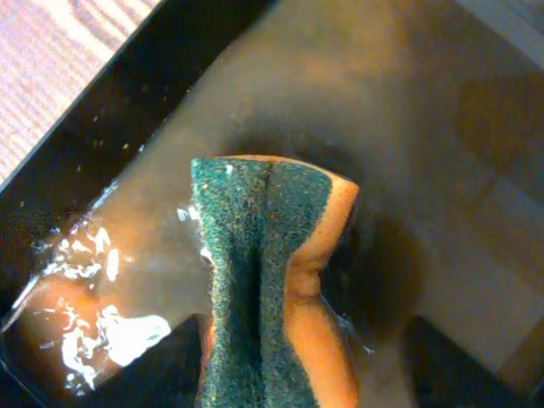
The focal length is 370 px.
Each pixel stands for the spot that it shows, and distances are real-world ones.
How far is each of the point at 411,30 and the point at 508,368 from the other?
13.6 cm

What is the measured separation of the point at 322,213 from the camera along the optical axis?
10.6cm

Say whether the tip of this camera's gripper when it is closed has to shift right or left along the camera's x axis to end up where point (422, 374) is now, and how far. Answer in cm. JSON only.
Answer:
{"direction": "right", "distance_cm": 2.5}

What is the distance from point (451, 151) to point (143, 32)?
115mm

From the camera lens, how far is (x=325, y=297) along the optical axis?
0.458 ft

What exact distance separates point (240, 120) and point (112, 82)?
48 millimetres

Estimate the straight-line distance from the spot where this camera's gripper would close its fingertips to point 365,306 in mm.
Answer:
51

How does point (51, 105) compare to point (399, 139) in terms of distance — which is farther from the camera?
point (51, 105)

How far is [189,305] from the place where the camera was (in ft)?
0.480

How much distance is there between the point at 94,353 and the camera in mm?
150

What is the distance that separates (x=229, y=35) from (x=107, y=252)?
0.320 ft

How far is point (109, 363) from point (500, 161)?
6.73 inches

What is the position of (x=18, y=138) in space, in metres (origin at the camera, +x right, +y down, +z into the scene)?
(-0.105, -0.027, 0.162)

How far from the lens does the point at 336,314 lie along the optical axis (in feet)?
0.456

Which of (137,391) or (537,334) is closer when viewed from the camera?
(137,391)

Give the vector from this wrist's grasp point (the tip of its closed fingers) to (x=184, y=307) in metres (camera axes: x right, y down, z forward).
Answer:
(-0.042, 0.006, 0.052)

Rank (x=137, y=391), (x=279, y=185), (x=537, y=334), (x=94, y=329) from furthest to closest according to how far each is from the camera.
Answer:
(x=94, y=329), (x=537, y=334), (x=279, y=185), (x=137, y=391)

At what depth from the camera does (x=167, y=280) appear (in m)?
0.148

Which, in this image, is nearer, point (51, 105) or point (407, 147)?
point (407, 147)

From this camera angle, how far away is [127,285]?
150 mm

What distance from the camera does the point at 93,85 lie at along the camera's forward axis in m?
0.113

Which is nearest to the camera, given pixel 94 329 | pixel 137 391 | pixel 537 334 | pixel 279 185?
pixel 137 391

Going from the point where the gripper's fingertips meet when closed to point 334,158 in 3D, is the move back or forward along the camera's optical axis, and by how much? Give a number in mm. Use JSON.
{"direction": "forward", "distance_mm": 48}

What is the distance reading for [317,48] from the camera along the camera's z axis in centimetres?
14.6

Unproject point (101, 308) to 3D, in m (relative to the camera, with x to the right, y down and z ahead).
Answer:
(-0.066, 0.041, 0.150)

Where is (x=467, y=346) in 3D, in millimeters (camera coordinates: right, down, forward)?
(74, 54, 131)

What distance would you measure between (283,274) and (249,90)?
3.14 inches
